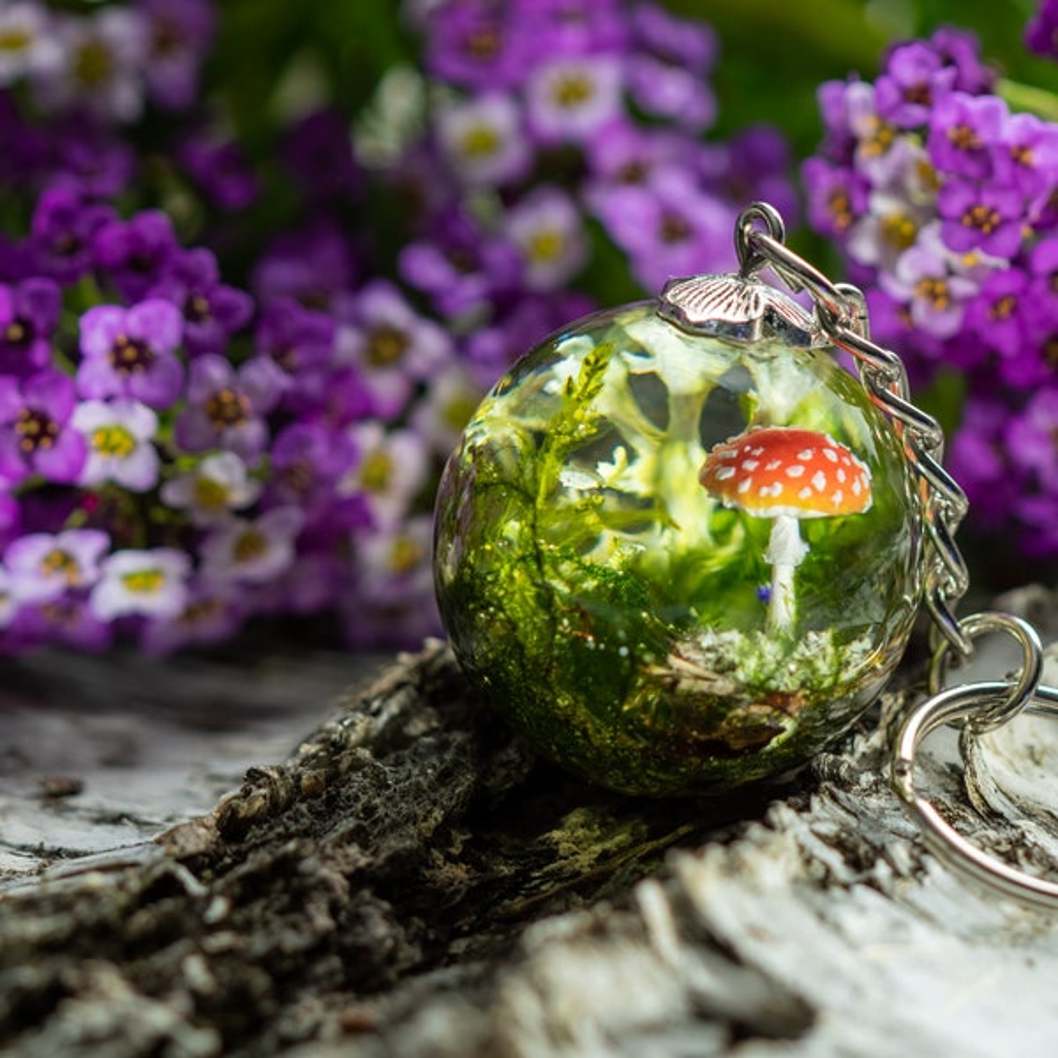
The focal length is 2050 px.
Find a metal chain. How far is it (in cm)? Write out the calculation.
Position in the image: (887, 397)
Opposite edges: (764, 203), (972, 648)
Size in the image = √((972 − 764)² + (648 − 203)²) = 491 px
Physical size ≈ 3.2 cm
Depth = focal length × physical size ÷ size in the image = 2050 × 3.2 ÷ 491 = 13.4 cm
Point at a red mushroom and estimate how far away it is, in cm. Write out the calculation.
Position in the image: (787, 494)
Opposite edges: (783, 427), (789, 628)
Size in the image = √((789 − 783)² + (628 − 427)²) = 201 px
Physical size ≈ 1.2 cm
Depth = focal length × physical size ÷ size in the image = 2050 × 1.2 ÷ 201 = 12.2 cm
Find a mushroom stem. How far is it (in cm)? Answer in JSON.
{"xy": [783, 570], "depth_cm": 12.3}
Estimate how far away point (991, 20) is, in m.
0.19
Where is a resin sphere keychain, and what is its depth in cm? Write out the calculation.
Position in the image: (679, 540)
Opposite edges: (626, 789), (748, 244)
Size in the image = √((748 − 626)² + (789 − 244)²) = 558 px
Physical size ≈ 3.4 cm
Depth = focal length × physical size ÷ size in the image = 2050 × 3.4 ÷ 558 = 12.5 cm
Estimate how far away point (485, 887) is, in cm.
12.4
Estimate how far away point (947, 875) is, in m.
0.12
